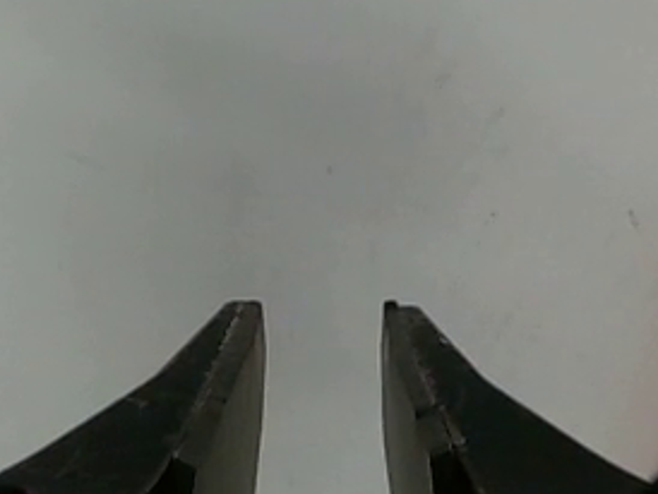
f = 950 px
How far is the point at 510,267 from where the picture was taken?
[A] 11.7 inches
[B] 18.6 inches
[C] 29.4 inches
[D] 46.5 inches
[A]
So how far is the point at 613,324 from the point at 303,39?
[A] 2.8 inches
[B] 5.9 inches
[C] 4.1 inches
[B]
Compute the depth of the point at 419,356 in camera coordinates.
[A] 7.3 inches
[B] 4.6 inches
[B]
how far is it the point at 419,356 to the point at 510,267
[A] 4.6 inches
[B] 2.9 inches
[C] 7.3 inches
[C]
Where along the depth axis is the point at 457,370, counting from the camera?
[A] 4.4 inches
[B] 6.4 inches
[A]
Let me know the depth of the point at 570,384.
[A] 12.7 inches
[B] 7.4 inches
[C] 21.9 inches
[A]
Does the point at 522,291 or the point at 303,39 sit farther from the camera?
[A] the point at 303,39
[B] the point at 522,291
[B]
